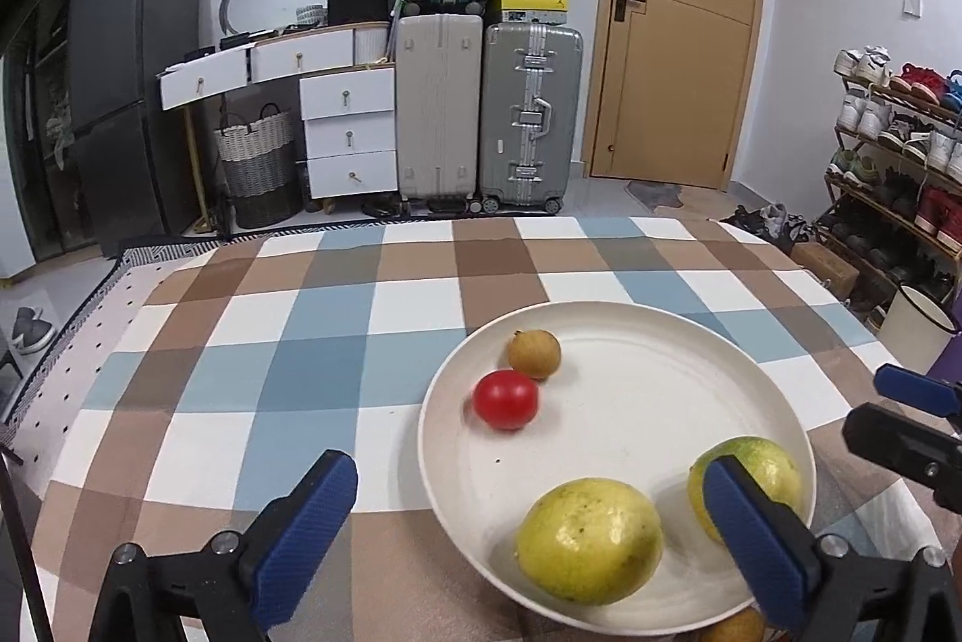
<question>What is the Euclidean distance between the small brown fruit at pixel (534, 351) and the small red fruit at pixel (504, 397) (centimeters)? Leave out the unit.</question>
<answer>4.0</answer>
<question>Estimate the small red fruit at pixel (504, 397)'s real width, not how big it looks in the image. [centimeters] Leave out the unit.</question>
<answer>3.6</answer>
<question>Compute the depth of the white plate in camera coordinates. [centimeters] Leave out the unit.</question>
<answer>27.1</answer>
